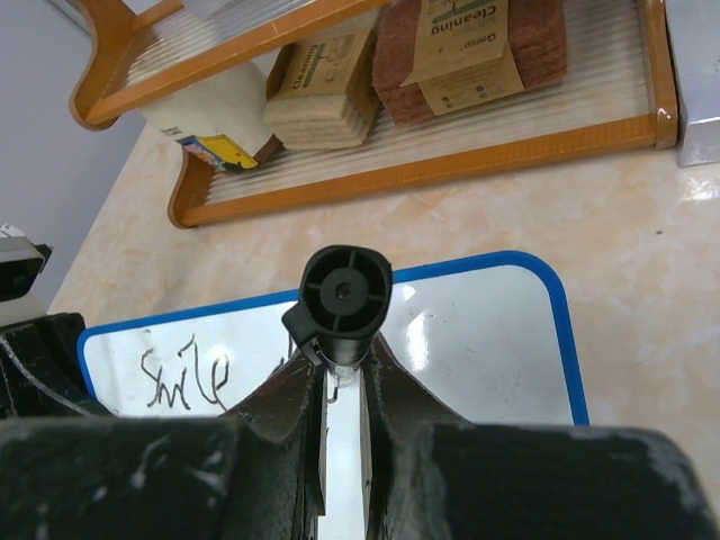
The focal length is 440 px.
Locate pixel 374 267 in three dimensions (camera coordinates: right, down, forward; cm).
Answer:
(0.2, -0.1, 7.6)

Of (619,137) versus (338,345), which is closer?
(338,345)

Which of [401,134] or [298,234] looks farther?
[298,234]

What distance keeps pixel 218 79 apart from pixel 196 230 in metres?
0.19

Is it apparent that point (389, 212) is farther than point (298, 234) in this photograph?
No

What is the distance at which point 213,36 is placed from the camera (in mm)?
373

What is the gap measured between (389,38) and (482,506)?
1.360 feet

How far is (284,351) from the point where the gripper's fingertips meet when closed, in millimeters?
85

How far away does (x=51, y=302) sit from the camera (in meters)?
0.68

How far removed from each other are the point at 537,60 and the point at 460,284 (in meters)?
0.23

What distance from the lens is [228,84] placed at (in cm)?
42.0

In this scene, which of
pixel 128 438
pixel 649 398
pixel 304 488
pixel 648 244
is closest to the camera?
pixel 128 438

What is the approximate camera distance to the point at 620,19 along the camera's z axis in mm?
354

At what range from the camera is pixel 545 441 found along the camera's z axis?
0.03 metres

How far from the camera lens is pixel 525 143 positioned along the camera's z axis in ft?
1.10

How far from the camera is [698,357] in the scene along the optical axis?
0.25 m

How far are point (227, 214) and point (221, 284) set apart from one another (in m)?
0.08

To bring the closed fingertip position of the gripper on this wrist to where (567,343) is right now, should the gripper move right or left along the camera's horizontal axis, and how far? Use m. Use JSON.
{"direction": "right", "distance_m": 0.085}

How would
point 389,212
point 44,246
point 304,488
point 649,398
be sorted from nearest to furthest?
1. point 304,488
2. point 649,398
3. point 44,246
4. point 389,212

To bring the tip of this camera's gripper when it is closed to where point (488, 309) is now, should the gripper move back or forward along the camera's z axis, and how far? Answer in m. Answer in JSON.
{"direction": "forward", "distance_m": 0.032}

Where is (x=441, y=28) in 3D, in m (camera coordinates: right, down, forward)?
(0.065, -0.197, 0.351)

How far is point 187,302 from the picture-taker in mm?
491

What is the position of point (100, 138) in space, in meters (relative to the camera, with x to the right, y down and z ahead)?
(-0.434, -0.226, 0.730)

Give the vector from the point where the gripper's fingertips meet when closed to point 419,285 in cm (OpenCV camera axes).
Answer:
(2.9, -1.5, 4.3)

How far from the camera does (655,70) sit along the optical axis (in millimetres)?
288

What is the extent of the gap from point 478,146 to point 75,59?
67.7 centimetres

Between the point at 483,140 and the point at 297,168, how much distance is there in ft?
0.67
